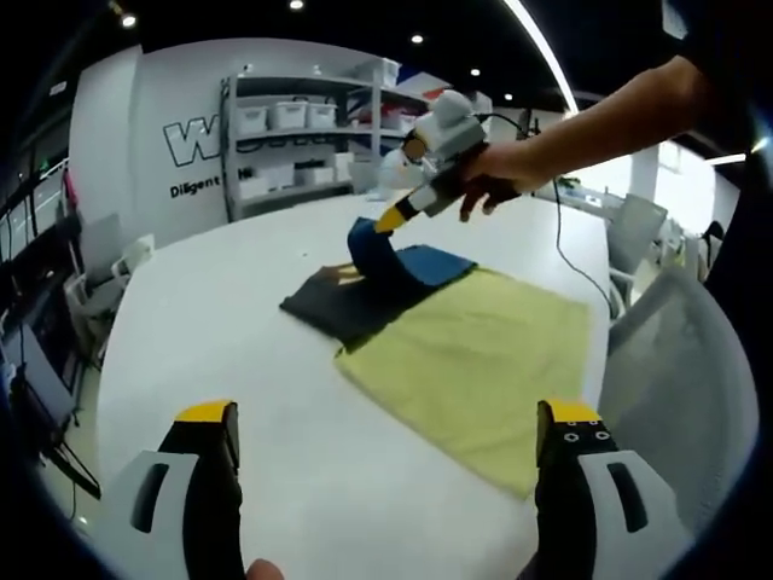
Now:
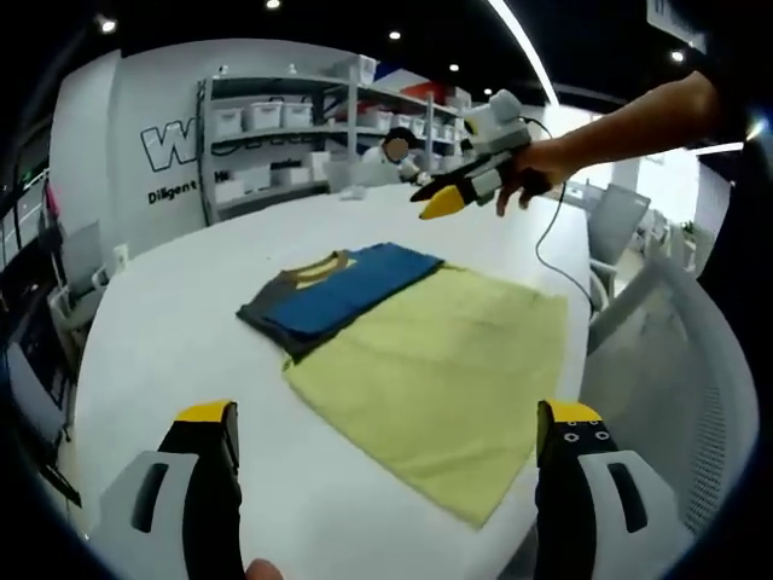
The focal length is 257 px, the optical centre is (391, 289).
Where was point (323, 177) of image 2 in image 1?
[346, 177]
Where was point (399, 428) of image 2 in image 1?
[447, 412]
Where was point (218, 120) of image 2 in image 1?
[242, 118]
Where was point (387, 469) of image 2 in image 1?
[438, 449]
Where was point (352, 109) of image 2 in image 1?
[375, 111]
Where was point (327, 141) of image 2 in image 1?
[350, 143]
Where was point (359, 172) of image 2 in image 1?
[382, 173]
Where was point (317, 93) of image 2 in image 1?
[340, 94]
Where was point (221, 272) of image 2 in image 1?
[257, 266]
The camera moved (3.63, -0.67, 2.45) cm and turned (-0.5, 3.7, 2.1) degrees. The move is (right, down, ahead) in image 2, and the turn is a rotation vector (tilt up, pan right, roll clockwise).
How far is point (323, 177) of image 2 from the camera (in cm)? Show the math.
In image 1: (346, 177)
Lens distortion: too large to triangulate
Estimated depth: about 238.8 cm
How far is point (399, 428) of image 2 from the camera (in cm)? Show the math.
In image 1: (447, 412)
Lens distortion: too large to triangulate
Estimated depth: about 19.8 cm
